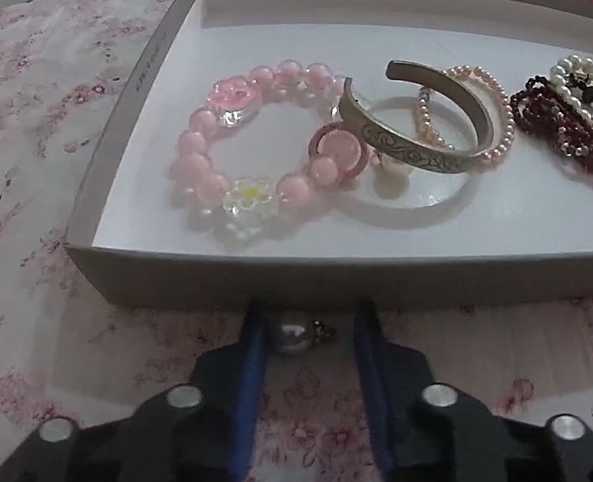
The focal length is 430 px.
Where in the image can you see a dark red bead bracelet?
(551, 125)

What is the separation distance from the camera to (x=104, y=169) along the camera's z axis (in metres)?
0.131

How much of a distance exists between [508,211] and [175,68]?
164 millimetres

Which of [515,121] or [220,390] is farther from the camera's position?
[515,121]

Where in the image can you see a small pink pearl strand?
(494, 120)

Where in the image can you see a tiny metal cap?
(292, 337)

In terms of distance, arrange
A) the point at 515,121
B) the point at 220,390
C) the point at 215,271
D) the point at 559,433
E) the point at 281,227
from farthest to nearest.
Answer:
the point at 515,121 → the point at 281,227 → the point at 215,271 → the point at 220,390 → the point at 559,433

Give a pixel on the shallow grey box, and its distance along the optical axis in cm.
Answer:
(424, 277), 10.8 cm

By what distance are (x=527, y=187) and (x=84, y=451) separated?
174mm

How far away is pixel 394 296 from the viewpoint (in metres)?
0.118

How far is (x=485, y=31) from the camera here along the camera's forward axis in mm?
227

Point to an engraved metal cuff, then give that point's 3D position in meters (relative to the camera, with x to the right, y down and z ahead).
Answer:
(418, 154), at (0.042, -0.030, 0.143)

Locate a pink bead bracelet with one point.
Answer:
[201, 146]

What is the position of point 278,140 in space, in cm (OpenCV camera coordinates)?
(-0.7, -4.1, 17.3)

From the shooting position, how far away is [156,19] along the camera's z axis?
0.248 meters

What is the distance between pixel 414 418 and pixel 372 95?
0.502 feet

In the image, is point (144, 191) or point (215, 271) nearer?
point (215, 271)

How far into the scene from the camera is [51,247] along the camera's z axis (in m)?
0.148

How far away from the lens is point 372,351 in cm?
9.7

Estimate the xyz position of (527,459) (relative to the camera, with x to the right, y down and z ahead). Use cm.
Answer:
(4.2, 4.2, 6.4)

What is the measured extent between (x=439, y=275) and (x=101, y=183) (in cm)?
10.6

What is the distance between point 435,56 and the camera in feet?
0.691

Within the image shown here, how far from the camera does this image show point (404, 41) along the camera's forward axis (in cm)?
21.8
